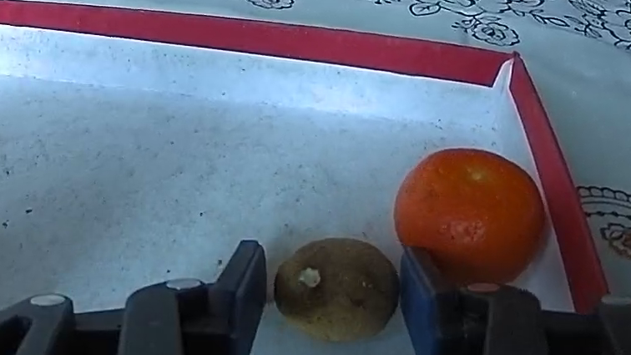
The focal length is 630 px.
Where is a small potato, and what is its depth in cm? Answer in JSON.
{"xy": [335, 288], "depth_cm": 13.8}
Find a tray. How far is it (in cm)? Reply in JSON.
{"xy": [84, 153], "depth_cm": 21.1}
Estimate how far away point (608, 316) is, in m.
0.08
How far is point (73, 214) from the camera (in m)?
0.19
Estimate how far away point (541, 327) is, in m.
0.08
